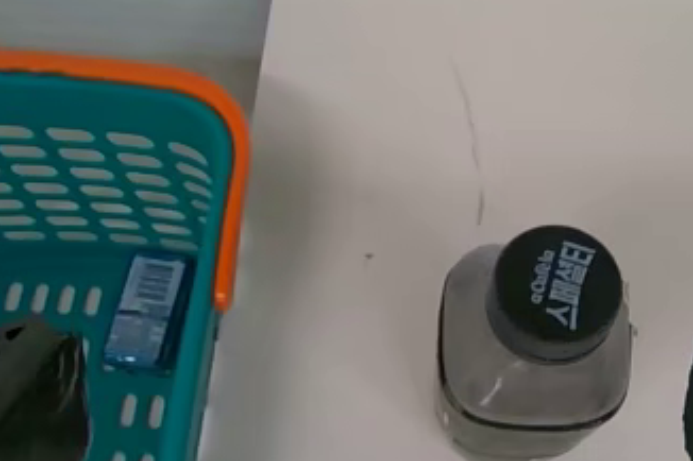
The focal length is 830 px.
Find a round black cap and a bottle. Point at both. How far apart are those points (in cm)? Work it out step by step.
Round black cap: at (555, 296), depth ≈ 24.2 cm
Bottle: at (536, 334), depth ≈ 23.8 cm
Gap in the image plane ≈ 1.2 cm
Depth gap = 24.2 - 23.8 = 0.4 cm
Distance = √(gap in the image plane² + depth gap²) = √(1.2² + 0.4²) = 1.3 cm
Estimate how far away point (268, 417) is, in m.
0.392
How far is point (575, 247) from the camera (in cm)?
24.8
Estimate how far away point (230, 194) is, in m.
0.364
